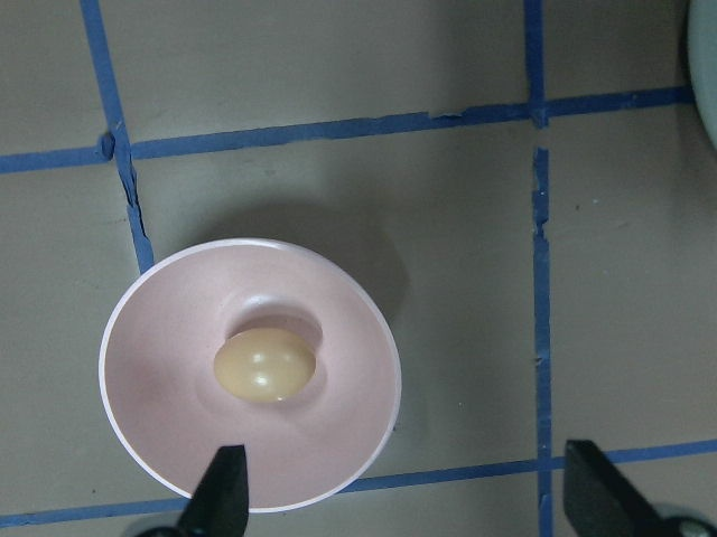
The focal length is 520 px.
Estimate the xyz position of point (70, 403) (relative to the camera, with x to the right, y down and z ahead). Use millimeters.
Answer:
(-189, 86, 336)

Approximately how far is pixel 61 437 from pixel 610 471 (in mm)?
343

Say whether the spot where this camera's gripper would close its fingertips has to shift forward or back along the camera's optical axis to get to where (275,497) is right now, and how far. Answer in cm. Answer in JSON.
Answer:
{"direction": "forward", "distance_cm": 12.1}

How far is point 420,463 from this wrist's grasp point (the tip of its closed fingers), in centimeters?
21.2

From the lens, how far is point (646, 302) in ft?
1.08

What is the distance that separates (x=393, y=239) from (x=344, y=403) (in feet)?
0.34

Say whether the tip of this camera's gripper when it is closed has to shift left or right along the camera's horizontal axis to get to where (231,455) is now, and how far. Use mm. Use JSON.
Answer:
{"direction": "left", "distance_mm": 47}

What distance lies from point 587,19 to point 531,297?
161 millimetres

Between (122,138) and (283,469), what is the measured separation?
20.9 cm

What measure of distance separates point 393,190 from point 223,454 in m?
0.20

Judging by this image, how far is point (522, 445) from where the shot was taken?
1.165ft

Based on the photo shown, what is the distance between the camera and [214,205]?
30.5cm

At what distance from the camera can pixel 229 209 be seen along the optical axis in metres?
0.31

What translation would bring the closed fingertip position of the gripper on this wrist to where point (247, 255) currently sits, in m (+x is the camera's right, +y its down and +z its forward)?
(-0.074, -0.065, 0.118)

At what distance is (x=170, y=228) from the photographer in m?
0.31

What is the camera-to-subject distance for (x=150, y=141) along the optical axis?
0.29 meters

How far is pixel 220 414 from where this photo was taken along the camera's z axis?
32.0cm

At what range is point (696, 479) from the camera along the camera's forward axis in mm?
367

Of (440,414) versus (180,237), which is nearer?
(180,237)

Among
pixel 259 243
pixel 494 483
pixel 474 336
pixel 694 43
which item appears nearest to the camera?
pixel 259 243

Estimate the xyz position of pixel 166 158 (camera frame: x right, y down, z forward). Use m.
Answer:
(-0.111, -0.064, 0.297)

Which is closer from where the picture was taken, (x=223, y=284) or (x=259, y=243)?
(x=259, y=243)

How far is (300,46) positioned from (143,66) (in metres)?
0.09

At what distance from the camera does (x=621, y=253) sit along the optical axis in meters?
0.32

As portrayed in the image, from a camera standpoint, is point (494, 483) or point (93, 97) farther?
point (494, 483)

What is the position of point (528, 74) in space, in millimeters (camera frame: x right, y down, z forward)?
(93, -110, 291)

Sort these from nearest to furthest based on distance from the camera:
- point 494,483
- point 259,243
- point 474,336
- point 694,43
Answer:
point 259,243 < point 694,43 < point 474,336 < point 494,483
